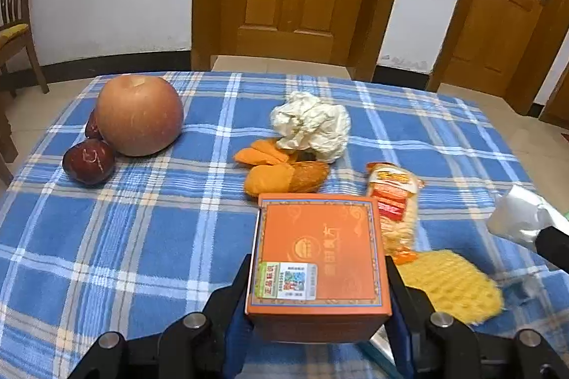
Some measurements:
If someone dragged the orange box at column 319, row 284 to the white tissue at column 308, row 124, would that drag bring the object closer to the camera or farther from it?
Farther.

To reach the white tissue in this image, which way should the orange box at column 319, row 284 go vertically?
Up.

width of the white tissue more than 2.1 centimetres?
Yep.

